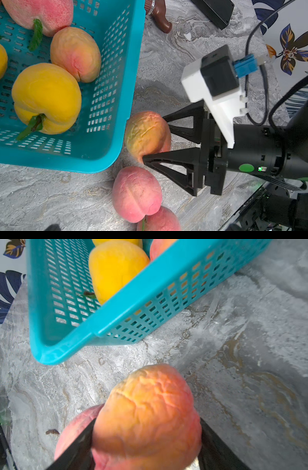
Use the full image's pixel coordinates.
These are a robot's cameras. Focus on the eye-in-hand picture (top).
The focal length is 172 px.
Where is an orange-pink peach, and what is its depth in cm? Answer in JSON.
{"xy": [147, 133], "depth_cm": 23.3}
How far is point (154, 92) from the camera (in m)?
0.336
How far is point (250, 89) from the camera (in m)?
0.465
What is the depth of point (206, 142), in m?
0.218
